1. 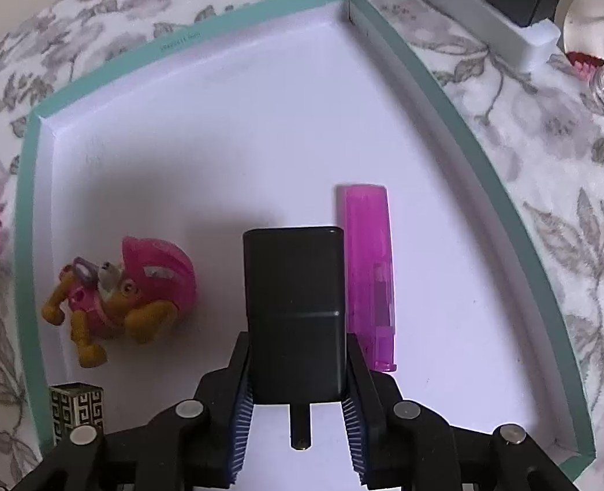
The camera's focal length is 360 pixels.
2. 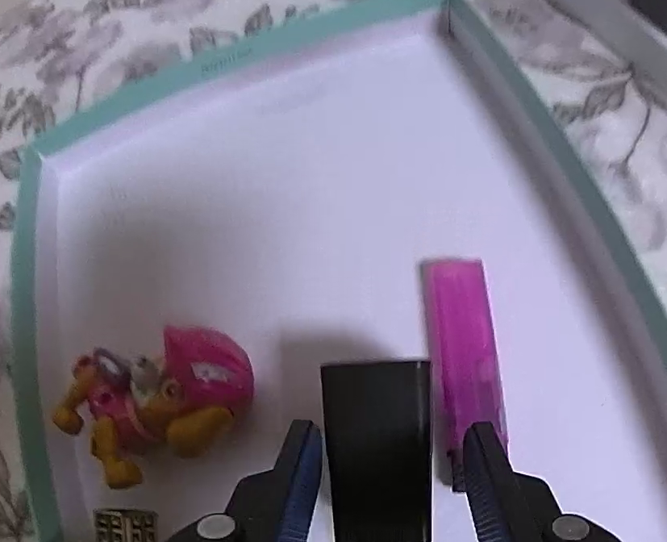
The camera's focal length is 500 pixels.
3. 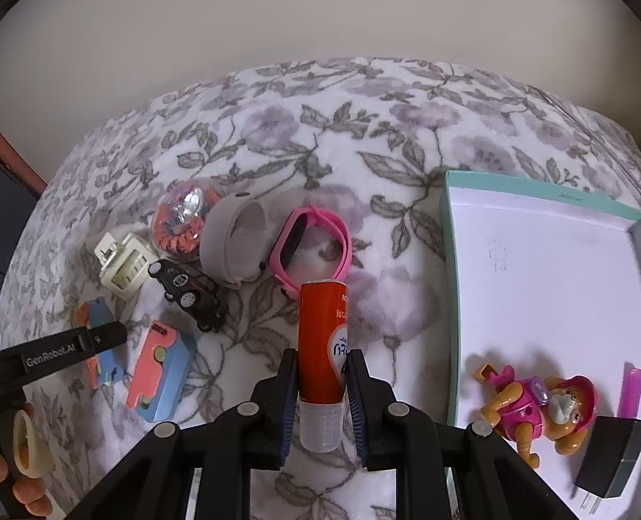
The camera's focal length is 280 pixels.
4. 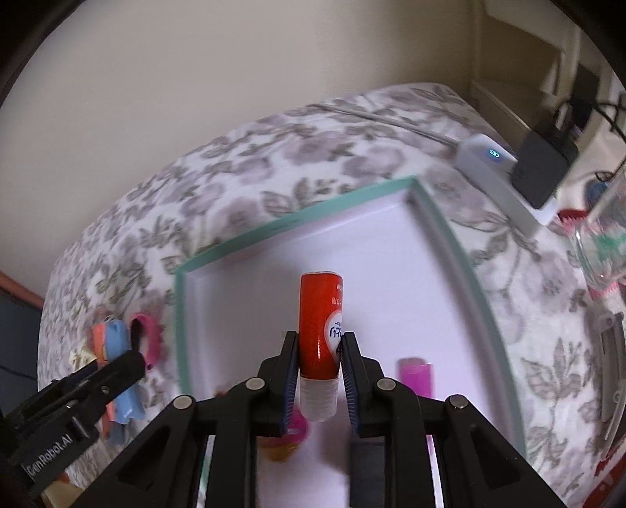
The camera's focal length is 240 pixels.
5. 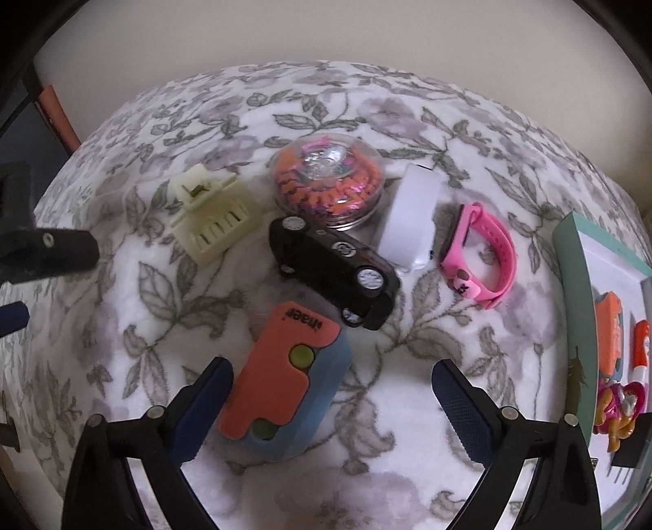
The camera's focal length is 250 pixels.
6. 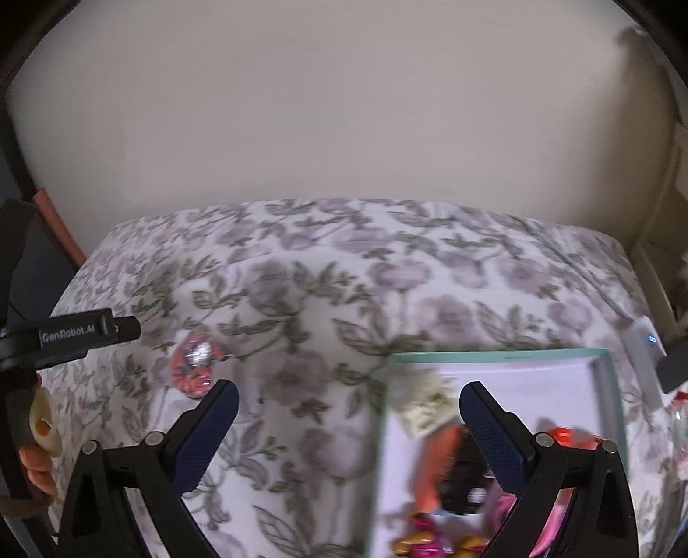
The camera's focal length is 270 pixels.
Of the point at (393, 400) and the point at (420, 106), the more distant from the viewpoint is the point at (420, 106).
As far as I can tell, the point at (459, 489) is twelve centimetres from the camera.
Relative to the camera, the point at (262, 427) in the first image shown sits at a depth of fourteen centimetres.
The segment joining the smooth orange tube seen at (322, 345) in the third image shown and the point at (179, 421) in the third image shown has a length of thirteen centimetres.
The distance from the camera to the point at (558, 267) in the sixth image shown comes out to twenty-seven centimetres.
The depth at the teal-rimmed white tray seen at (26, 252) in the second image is twenty centimetres.
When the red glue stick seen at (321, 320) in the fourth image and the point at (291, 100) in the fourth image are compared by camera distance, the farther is the point at (291, 100) in the fourth image.
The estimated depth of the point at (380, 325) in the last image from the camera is twenty-six centimetres.
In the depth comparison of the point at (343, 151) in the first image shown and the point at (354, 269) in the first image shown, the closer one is the point at (354, 269) in the first image shown.
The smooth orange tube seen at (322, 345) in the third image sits eleven centimetres from the camera.
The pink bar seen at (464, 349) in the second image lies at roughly sixteen centimetres from the camera.
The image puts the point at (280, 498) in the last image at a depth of sixteen centimetres.
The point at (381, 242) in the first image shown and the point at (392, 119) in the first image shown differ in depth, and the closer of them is the point at (381, 242) in the first image shown.
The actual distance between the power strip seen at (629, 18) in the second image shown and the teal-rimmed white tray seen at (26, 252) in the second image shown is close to thirty-one centimetres.
